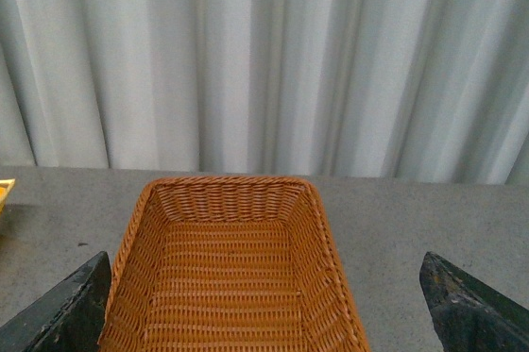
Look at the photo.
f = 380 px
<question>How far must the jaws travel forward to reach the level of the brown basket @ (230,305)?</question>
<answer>roughly 220mm</answer>
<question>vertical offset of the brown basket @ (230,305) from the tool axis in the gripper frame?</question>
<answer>269mm down</answer>
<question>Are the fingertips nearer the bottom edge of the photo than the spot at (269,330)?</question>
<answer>no</answer>
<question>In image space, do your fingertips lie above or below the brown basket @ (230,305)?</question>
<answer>above</answer>
